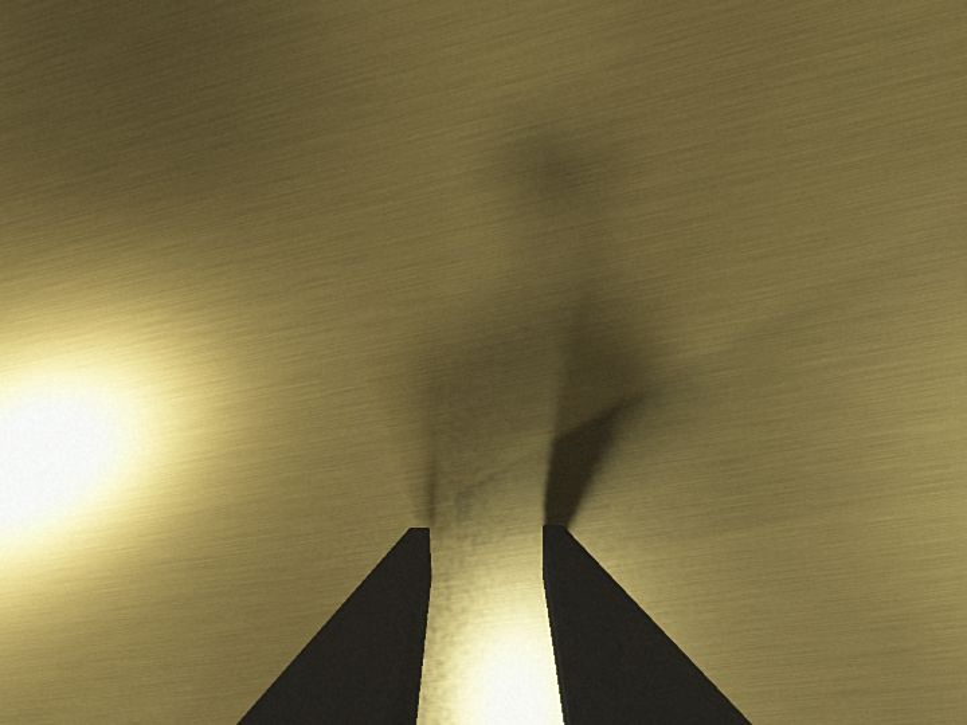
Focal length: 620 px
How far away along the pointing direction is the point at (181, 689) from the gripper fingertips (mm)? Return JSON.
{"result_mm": 17}
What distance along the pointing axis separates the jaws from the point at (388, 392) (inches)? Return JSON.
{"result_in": 0.3}
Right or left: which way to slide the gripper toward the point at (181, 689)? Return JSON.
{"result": "left"}
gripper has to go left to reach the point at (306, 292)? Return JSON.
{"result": true}
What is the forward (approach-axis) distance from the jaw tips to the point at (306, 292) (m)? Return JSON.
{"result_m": 0.010}
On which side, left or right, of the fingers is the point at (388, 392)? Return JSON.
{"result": "left"}
